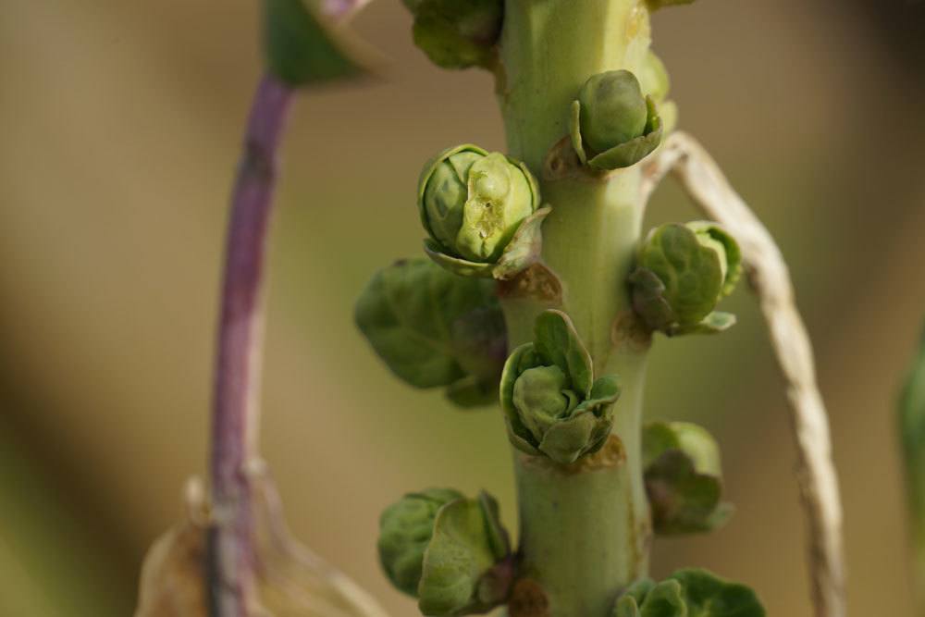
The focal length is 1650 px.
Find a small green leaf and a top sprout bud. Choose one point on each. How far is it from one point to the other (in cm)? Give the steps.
Small green leaf: at (435, 328), depth ≈ 38.7 cm
Top sprout bud: at (474, 204), depth ≈ 32.3 cm
Gap in the image plane ≈ 2.6 cm
Depth gap = 38.7 − 32.3 = 6.4 cm
Distance = √(gap in the image plane² + depth gap²) = √(2.6² + 6.4²) = 6.9 cm
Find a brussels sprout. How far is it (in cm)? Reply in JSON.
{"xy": [557, 395], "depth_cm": 32.6}
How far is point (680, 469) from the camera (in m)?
0.388
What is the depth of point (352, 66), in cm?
40.6
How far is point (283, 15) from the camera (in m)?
0.430
